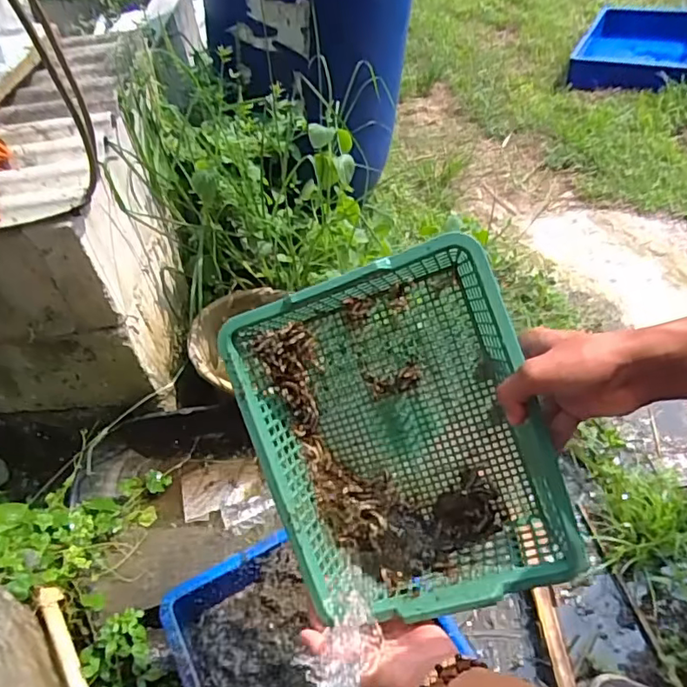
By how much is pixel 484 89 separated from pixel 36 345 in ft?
6.696

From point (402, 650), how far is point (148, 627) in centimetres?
68.1

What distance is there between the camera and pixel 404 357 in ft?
1.697

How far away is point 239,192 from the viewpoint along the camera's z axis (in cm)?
105.2

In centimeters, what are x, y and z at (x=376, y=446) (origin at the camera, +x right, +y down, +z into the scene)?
(3.1, 9.9, 53.5)

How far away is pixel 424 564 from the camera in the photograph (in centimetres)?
50.7

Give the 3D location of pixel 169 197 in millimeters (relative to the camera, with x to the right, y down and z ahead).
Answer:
(-348, -290, 1115)

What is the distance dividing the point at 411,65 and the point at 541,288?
145.8cm

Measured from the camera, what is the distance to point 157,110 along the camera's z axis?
1.124m

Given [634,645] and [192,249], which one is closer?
[634,645]

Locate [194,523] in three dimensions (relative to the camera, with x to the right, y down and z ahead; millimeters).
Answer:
(-276, 334, 1036)

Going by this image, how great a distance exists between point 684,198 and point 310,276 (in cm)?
128.7

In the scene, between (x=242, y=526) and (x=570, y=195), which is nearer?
(x=242, y=526)

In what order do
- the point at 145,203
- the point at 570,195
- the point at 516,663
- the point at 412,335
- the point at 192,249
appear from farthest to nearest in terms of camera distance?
1. the point at 570,195
2. the point at 192,249
3. the point at 145,203
4. the point at 516,663
5. the point at 412,335

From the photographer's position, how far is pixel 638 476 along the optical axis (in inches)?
43.63

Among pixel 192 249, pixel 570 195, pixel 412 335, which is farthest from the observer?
pixel 570 195

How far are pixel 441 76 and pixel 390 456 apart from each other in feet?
7.448

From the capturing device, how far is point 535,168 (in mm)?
1917

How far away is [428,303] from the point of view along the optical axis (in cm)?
50.8

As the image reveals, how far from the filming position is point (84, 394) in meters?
1.043

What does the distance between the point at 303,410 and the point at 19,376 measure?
712mm

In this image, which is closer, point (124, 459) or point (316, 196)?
point (124, 459)

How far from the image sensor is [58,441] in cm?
112.9
